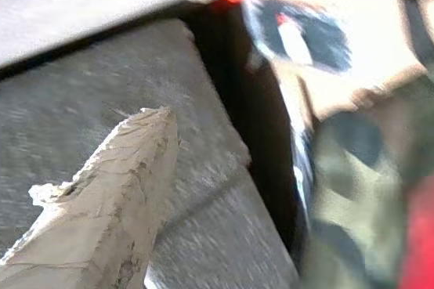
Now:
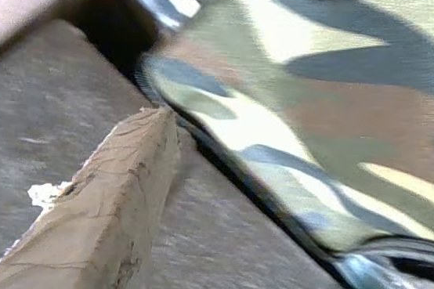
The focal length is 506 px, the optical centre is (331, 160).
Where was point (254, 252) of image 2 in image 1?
[264, 272]
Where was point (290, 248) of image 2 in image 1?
[294, 278]
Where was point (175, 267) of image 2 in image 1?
[195, 263]
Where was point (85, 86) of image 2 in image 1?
[181, 82]
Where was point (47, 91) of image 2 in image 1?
[149, 75]
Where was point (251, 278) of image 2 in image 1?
out of view
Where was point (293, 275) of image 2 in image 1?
out of view
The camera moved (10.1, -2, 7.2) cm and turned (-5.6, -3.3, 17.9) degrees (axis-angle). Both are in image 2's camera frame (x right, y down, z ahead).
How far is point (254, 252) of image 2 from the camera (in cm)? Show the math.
Match in image 1: (264, 272)
Lens distortion: small
With the camera's turn undone = (264, 272) rotated by (5.6, 3.3, -17.9) degrees = (323, 232)
Shift in x = 323 - 254 = 69 px
Pixels from centre = 323 - 331 = -8 px
Depth = (focal length · move right - pixels from centre · move ahead) / shift = (506 · 10.1 - (-8) · 7.2) / 69 = (5110.6 - (-57.6)) / 69 = 5168.2 / 69 = 74.9 cm
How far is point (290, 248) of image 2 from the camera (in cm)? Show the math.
Match in image 1: (294, 278)
Lens distortion: small
With the camera's turn undone = (294, 278) rotated by (5.6, 3.3, -17.9) degrees = (353, 229)
Shift in x = 353 - 290 = 63 px
Pixels from centre = 353 - 331 = 22 px
Depth = (focal length · move right - pixels from centre · move ahead) / shift = (506 · 10.1 - 22 · 7.2) / 63 = (5110.6 - 158.4) / 63 = 4952.2 / 63 = 78.6 cm
